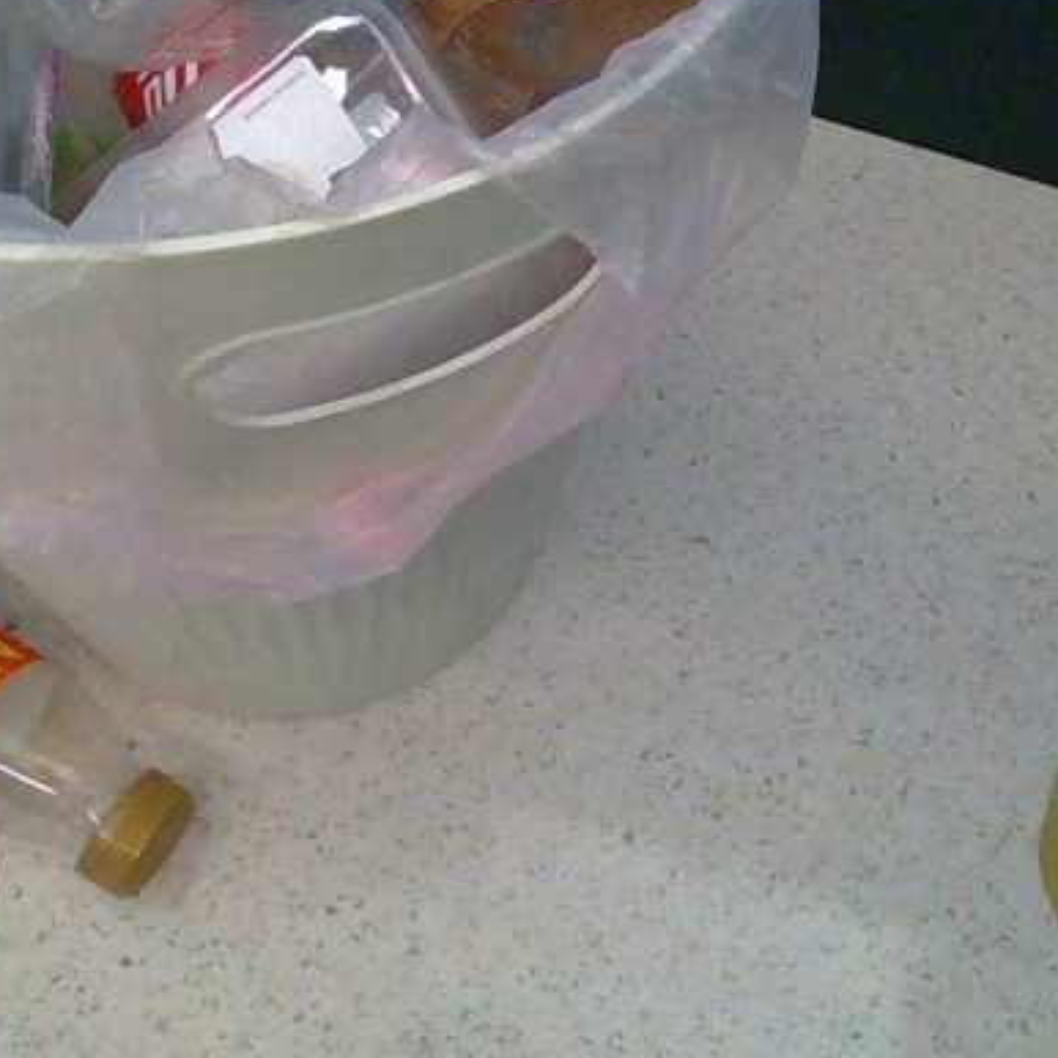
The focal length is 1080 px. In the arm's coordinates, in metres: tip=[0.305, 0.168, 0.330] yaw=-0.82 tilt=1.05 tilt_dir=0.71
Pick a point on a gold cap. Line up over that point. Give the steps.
Gold cap: pixel (146, 823)
Going straight down, the gripper lands at: (443, 1047)
Gap right in the picture ≈ -0.100 m
Gap up in the picture ≈ 0.060 m
Picture right, in the arm's axes = (cos(yaw), sin(yaw)) = (cos(-0.82), sin(-0.82)) = (0.682, -0.731)
Picture up, in the arm's axes = (-sin(yaw), cos(yaw)) = (0.731, 0.682)
Move = gap right × picture right + gap up × picture up = -0.100 × (0.682, -0.731) + 0.060 × (0.731, 0.682) = (-0.024, 0.114) m
Goal = tip + move = (0.305, 0.168) + (-0.024, 0.114) = (0.281, 0.282) m
Distance to move = √((-0.024)² + 0.114²) = 0.116 m
Lined up already (within 0.02 m)? 0.116 ≥ 0.02, so no
